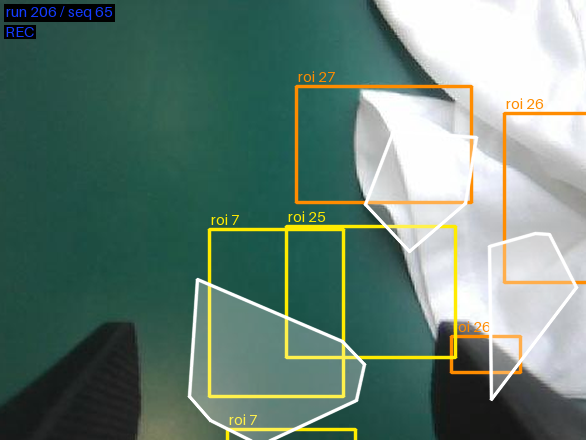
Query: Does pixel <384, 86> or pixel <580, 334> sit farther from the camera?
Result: pixel <384, 86>
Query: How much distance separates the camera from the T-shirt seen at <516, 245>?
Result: 0.286 m
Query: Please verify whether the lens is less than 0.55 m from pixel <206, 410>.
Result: yes
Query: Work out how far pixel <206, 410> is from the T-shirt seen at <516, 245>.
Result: 0.160 m
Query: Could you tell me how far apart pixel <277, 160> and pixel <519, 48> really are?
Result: 0.133 m
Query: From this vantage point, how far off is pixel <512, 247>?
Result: 0.286 m
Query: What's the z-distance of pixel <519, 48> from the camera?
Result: 0.313 m
